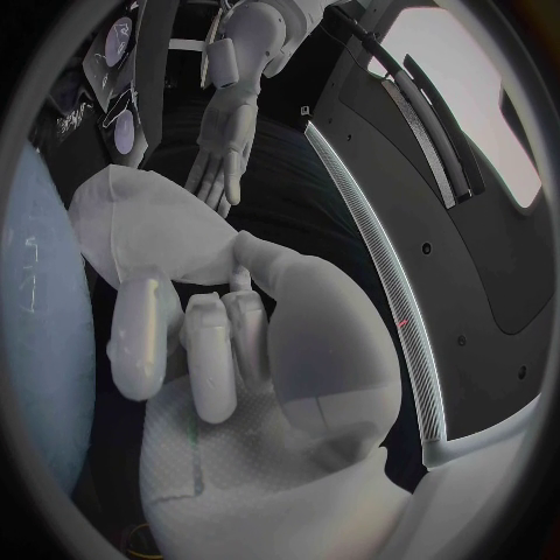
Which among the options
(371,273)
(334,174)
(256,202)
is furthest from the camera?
(334,174)

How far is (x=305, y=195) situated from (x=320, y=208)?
151mm

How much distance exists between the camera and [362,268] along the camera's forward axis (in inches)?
45.43

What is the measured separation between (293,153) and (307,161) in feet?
0.567

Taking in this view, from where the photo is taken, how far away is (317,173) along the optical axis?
1503mm

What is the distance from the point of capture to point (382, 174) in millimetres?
1171

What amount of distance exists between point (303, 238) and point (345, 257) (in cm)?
38.4

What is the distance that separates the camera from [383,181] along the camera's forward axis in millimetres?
1169

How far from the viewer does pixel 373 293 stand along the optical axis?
3.641 ft

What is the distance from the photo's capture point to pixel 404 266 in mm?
1050

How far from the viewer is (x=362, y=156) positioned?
133.9 centimetres

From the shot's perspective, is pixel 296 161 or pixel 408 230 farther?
pixel 296 161

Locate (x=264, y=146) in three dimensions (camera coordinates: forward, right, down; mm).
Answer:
(1281, -108, -1010)

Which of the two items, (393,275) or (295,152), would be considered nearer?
(393,275)

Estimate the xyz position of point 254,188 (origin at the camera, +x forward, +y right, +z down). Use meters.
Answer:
(0.947, -0.134, -0.474)

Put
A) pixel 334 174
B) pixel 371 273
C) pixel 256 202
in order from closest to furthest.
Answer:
pixel 256 202
pixel 371 273
pixel 334 174

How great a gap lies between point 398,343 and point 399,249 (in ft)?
2.104

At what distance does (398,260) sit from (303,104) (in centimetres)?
226.8

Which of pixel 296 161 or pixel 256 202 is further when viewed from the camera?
pixel 296 161

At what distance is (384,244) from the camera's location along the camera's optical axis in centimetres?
118.7

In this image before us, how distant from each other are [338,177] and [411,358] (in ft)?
5.335

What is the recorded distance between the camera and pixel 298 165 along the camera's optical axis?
138.4 cm

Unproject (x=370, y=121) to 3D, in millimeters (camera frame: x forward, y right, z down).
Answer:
(1188, 1028, -1372)
